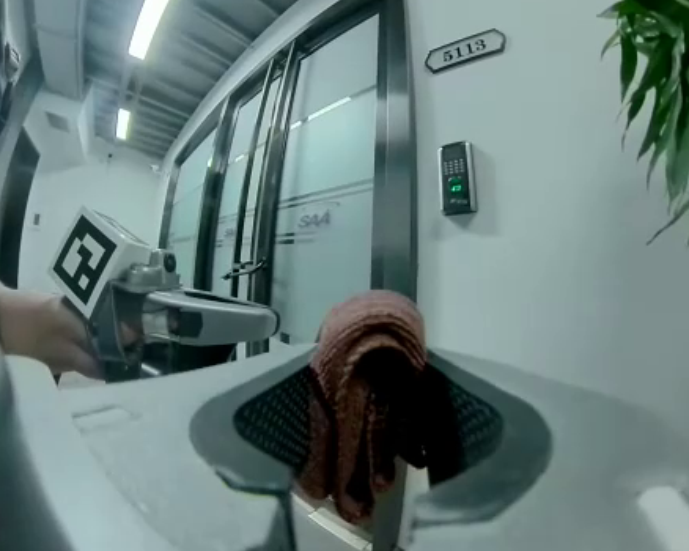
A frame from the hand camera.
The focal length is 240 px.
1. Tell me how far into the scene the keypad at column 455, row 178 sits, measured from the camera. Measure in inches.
19.8 in
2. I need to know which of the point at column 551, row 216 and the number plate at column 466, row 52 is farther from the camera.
the number plate at column 466, row 52
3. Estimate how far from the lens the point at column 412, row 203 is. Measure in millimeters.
594 mm
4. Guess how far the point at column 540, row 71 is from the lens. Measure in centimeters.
34.8 cm
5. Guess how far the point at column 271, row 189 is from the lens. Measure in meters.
1.124 m
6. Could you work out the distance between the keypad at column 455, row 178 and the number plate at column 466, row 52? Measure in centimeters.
45.2 cm
